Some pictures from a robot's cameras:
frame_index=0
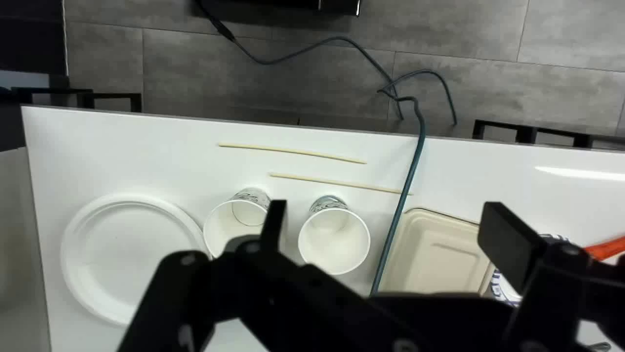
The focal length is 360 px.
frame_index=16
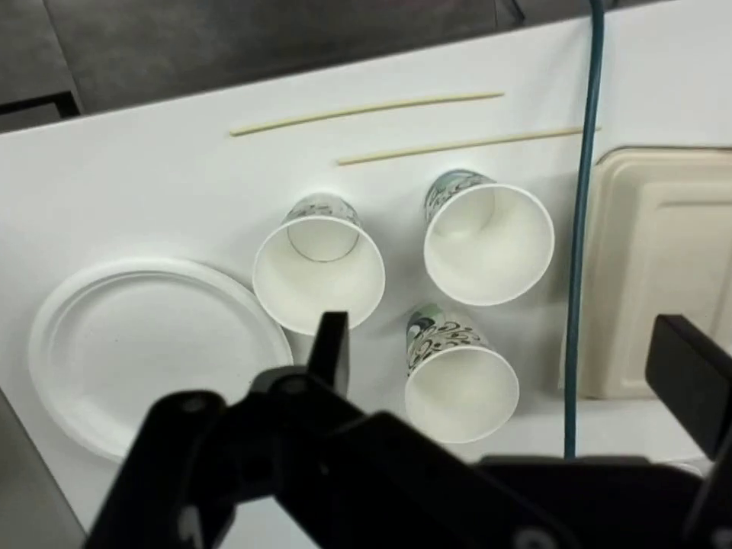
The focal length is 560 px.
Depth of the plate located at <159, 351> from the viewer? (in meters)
0.517 m
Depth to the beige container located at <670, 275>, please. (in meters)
0.428 m
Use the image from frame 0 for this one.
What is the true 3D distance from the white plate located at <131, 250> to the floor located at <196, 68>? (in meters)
0.961 m
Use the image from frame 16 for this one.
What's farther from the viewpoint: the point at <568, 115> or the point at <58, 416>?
the point at <58, 416>
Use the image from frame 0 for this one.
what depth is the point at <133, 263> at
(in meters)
0.560 m
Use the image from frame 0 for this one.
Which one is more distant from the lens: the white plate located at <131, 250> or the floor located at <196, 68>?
the floor
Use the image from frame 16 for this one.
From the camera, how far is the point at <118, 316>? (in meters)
0.501 m
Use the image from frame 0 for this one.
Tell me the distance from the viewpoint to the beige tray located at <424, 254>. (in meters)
0.489 m
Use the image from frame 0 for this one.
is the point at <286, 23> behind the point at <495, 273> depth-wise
yes
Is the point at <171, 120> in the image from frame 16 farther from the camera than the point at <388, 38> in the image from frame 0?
no
